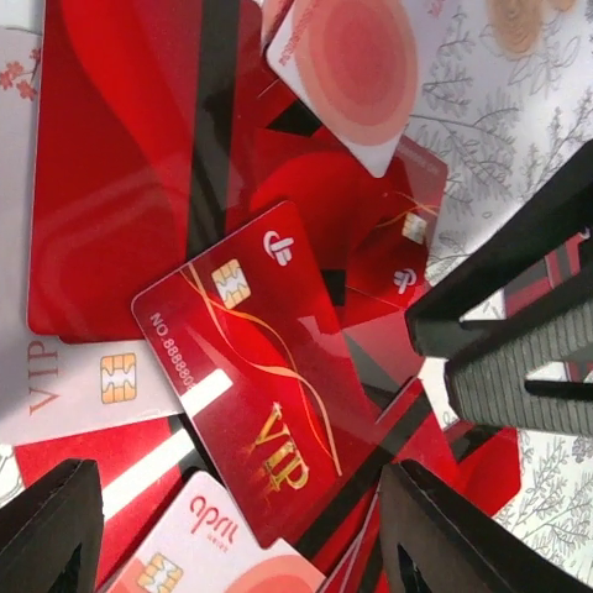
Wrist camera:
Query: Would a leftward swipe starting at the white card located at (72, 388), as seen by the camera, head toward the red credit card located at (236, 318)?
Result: no
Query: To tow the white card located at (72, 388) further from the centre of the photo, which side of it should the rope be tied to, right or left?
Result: left
